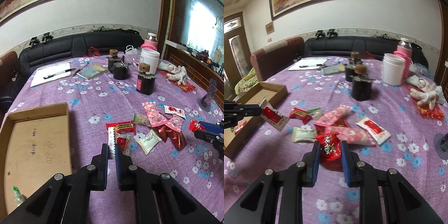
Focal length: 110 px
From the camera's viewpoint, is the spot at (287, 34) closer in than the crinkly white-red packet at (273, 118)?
no
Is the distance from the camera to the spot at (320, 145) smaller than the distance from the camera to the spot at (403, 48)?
yes
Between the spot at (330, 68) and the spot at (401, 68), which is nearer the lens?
The spot at (401, 68) is closer to the camera.
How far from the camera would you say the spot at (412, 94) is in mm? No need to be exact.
That's 285 millimeters.
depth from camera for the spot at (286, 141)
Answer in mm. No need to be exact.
Somewhere near 211 millimeters.
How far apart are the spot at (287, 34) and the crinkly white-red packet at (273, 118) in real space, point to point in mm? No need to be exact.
Looks like 2249 millimeters.
